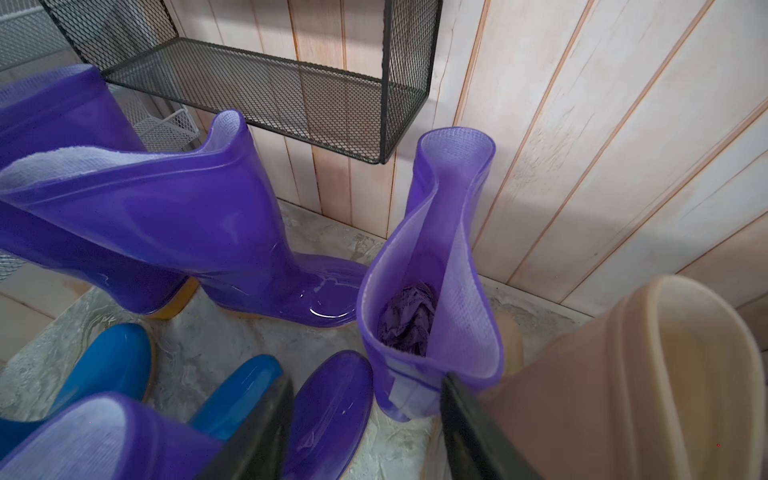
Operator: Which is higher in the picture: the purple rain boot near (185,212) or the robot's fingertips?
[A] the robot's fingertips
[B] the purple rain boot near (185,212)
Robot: B
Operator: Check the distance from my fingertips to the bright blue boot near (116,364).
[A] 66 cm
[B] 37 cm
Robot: B
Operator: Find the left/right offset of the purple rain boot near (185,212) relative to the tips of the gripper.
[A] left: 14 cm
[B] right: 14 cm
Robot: A
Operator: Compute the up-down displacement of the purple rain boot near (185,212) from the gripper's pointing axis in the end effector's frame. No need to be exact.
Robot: Up: 1 cm.
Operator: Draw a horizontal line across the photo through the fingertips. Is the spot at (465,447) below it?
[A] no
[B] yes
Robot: B
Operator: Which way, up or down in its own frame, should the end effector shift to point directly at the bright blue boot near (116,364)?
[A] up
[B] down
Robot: B
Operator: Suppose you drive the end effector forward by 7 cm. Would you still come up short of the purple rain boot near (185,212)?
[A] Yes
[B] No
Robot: A
